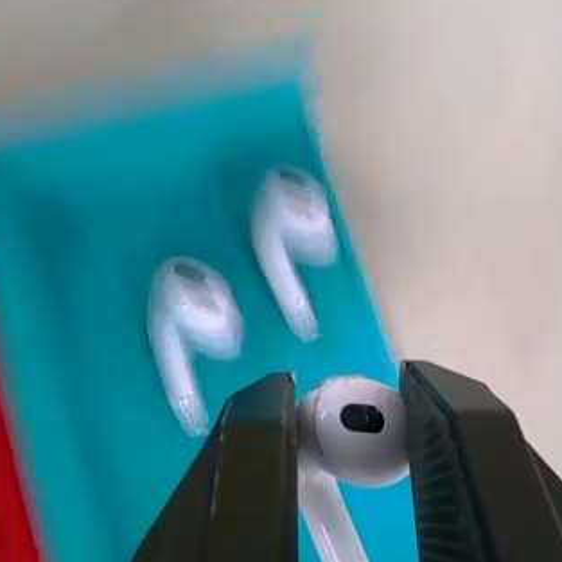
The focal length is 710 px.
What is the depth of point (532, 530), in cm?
6.4
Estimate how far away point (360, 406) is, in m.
0.098
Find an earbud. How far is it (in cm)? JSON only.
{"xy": [293, 227], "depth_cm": 17.9}
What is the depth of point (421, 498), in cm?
8.5
